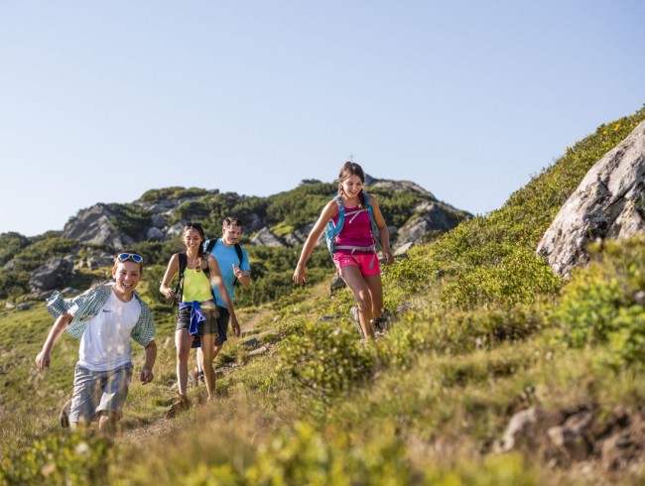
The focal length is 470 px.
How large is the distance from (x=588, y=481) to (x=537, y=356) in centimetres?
122

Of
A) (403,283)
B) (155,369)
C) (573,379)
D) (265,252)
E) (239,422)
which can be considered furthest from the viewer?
(265,252)

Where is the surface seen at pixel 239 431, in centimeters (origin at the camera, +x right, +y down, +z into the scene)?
(-59, 135, 338)

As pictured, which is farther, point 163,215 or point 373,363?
point 163,215

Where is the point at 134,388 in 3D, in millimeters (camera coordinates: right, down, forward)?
(-4243, 3280, 10680)

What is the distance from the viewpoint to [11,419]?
8.41 m

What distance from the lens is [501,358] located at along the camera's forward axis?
371 centimetres

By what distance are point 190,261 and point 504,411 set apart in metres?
5.20

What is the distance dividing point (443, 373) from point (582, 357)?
0.96 m

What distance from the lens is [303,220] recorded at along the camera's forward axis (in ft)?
151

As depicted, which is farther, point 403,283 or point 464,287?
point 403,283

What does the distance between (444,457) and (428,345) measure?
5.17 feet

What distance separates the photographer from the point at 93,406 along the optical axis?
4.86 meters

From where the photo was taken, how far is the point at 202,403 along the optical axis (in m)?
7.34

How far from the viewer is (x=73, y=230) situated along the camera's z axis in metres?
49.7

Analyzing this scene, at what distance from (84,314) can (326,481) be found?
13.0ft

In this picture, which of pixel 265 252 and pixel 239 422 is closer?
pixel 239 422

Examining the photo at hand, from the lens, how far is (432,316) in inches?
189

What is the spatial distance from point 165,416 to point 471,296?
5.27 meters

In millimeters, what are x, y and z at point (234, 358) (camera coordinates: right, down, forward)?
(-2180, 2870, 11750)

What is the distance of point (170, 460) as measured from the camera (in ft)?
9.34

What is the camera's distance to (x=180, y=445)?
3.27 m

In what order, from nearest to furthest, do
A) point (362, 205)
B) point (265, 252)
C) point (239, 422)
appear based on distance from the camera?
1. point (239, 422)
2. point (362, 205)
3. point (265, 252)
